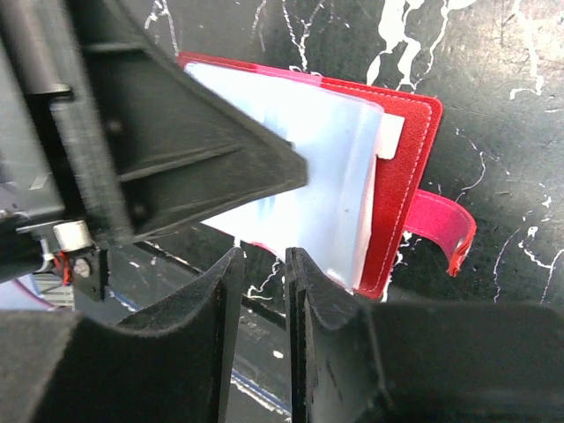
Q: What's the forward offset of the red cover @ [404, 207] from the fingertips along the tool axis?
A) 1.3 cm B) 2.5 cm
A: B)
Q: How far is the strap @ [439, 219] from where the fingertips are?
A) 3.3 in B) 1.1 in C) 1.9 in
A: A)
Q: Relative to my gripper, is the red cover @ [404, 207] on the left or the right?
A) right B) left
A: A)
